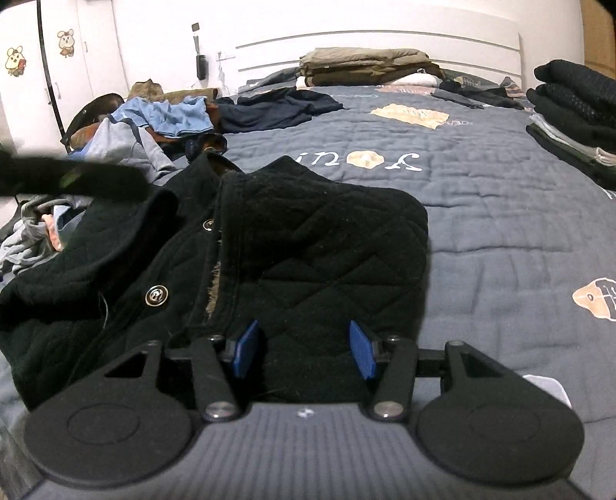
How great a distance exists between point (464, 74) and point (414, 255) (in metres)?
1.55

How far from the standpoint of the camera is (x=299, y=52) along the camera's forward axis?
131.3cm

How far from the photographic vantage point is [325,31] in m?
1.20

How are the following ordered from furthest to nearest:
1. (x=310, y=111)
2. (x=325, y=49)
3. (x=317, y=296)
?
(x=325, y=49), (x=310, y=111), (x=317, y=296)

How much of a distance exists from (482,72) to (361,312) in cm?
166.8

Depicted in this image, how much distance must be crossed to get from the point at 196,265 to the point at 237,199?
0.07 meters

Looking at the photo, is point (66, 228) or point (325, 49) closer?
point (66, 228)

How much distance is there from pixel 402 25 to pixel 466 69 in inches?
16.31

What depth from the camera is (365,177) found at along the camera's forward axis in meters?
0.35

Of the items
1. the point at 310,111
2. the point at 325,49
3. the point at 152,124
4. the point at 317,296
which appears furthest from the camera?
the point at 325,49

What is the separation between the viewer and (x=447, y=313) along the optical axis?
18.0 cm

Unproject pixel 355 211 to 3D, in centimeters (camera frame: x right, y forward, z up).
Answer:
(3.3, 18.5, 3.0)

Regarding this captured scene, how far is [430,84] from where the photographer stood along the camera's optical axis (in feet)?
3.33

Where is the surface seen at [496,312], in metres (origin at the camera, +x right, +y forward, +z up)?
(0.139, 0.171, -0.040)

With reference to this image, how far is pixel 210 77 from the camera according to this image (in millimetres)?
1597

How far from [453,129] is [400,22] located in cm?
111.4

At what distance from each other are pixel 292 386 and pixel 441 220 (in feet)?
0.73

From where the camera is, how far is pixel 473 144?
17.11 inches

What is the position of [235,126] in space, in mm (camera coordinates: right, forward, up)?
(-163, 609, 307)

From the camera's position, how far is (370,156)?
406mm

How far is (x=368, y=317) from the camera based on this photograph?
151 mm

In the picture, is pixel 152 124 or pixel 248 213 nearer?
pixel 248 213
